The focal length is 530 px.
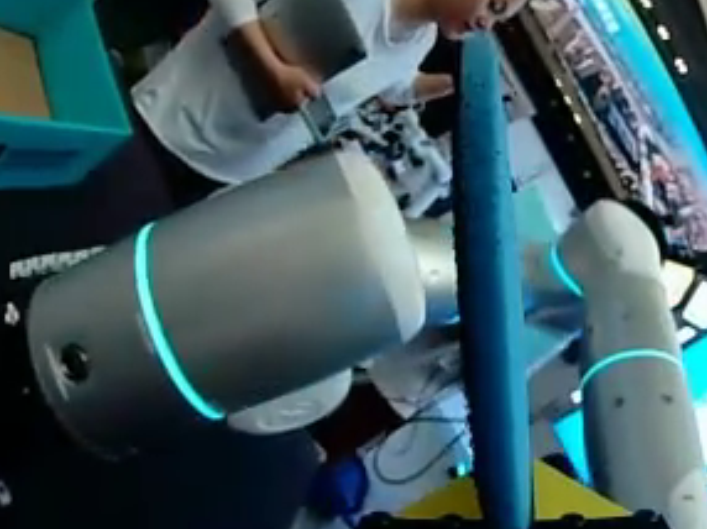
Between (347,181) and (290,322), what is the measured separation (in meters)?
0.06

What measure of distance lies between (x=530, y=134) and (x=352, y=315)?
7469mm

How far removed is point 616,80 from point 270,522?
686.5 centimetres

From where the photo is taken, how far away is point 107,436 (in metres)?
0.22

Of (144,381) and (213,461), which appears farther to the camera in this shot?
(213,461)

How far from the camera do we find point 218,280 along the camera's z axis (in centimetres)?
20.5

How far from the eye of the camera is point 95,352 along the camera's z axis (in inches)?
8.06

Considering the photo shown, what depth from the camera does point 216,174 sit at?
118.0 centimetres

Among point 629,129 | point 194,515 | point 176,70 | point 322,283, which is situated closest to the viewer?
point 322,283

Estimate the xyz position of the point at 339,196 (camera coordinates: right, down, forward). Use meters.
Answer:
(-0.006, -0.027, 0.211)

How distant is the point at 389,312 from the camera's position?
0.693 ft

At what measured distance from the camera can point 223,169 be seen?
3.870 feet

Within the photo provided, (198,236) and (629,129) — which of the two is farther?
(629,129)

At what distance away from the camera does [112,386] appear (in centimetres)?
20.6

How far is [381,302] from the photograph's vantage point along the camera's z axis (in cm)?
20.8

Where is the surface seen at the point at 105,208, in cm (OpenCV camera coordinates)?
(-42.9, -8.8, 81.2)

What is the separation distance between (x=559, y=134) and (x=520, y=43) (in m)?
1.49
